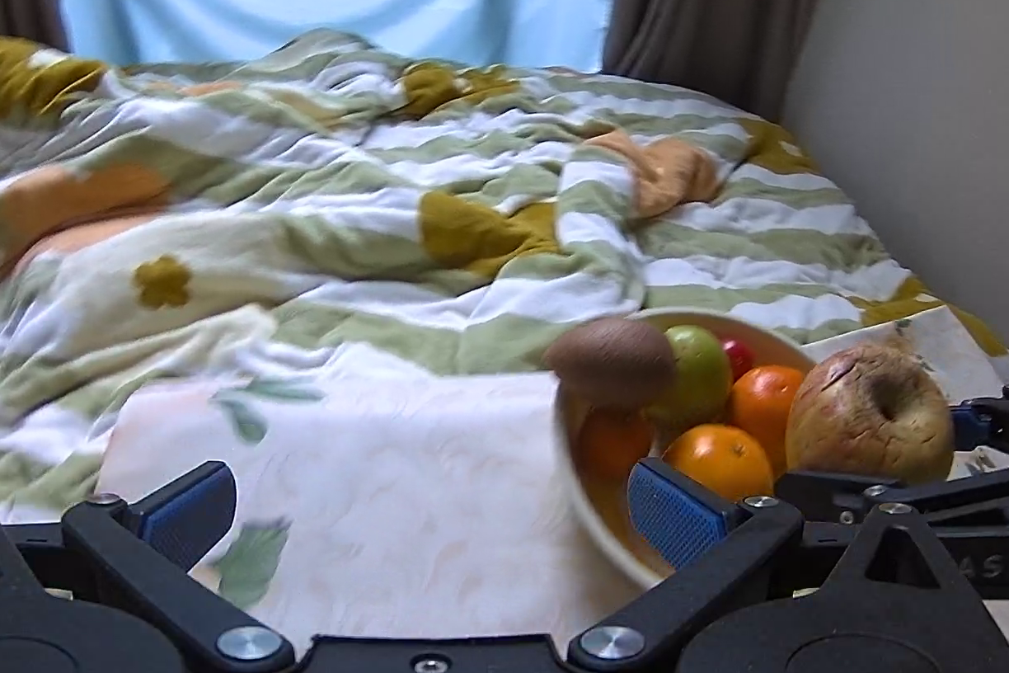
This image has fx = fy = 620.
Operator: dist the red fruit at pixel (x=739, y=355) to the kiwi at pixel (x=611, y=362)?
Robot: 10.7 cm
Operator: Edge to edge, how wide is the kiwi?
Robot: 4.0 cm
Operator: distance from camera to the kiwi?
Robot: 26.5 cm
